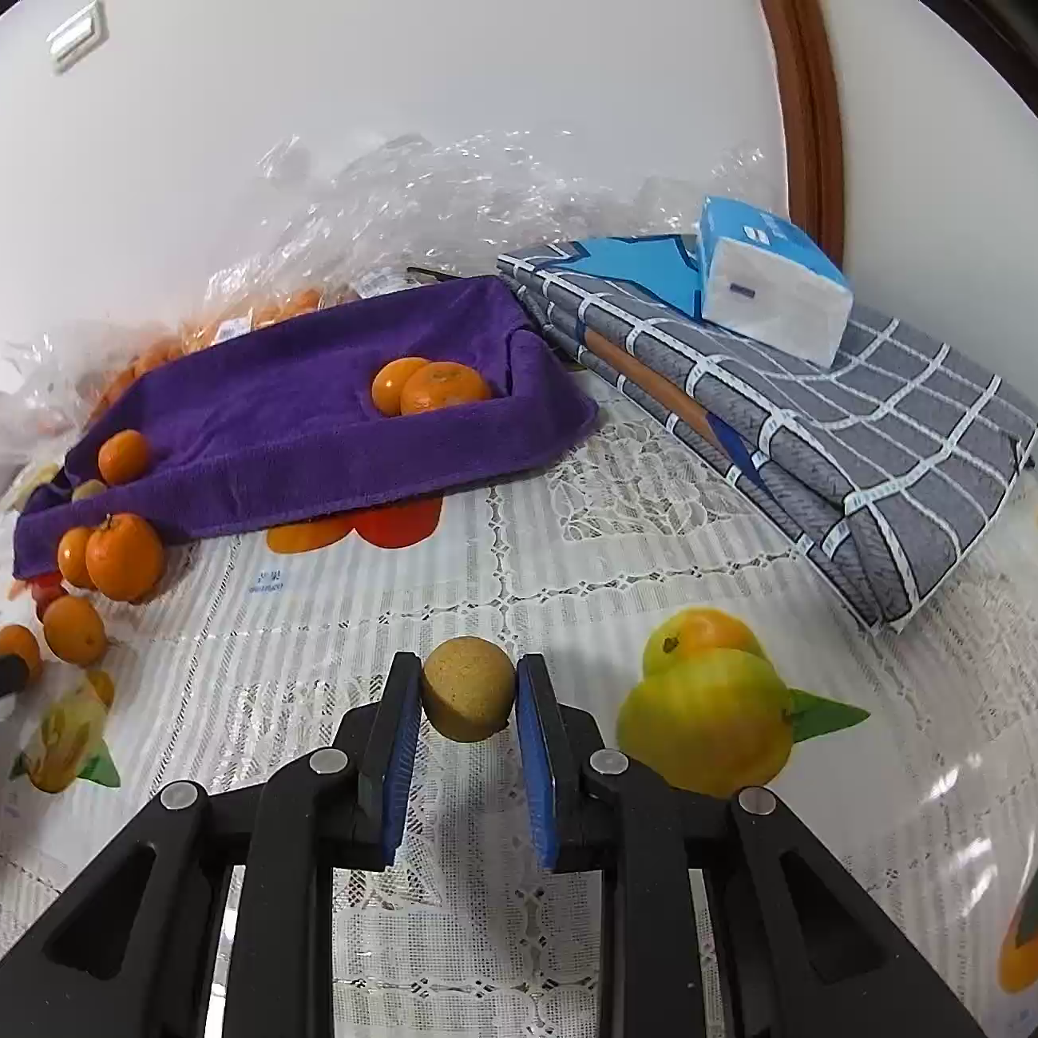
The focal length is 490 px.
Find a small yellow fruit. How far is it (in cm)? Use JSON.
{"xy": [469, 679], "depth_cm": 10.7}
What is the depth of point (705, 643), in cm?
13.8
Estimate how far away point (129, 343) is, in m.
0.408
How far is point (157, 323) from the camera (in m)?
0.478
